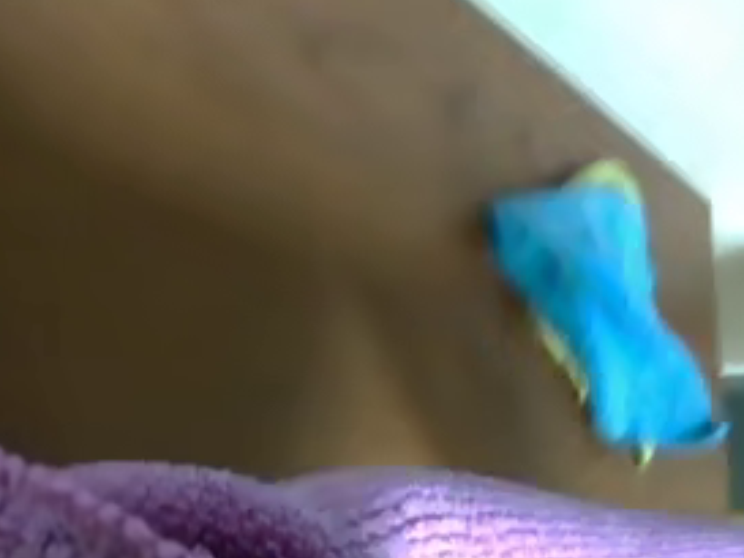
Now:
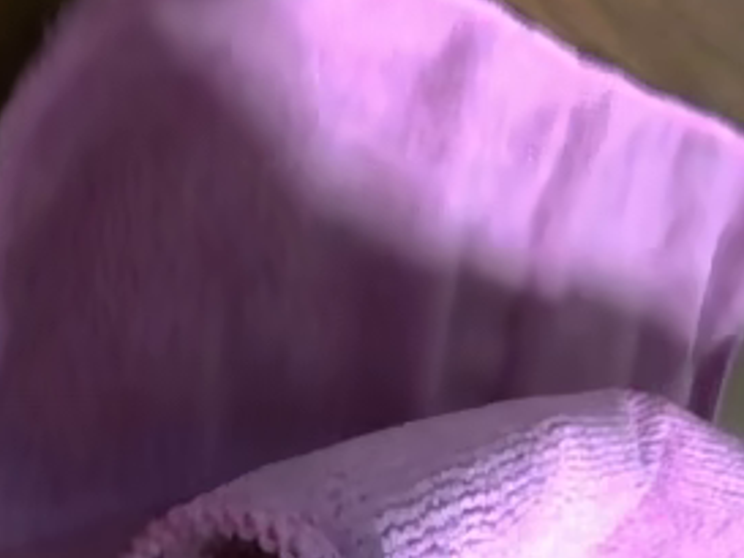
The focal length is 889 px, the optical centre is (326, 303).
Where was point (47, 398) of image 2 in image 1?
out of view
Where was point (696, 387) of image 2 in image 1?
out of view
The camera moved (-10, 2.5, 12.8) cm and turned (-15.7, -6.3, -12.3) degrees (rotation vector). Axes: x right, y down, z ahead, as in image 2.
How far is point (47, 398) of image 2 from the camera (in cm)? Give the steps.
In image 1: out of view, so can't triangulate
Estimated depth ≈ 14.5 cm
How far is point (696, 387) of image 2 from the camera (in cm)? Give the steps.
In image 1: out of view, so can't triangulate
Estimated depth ≈ 32.1 cm
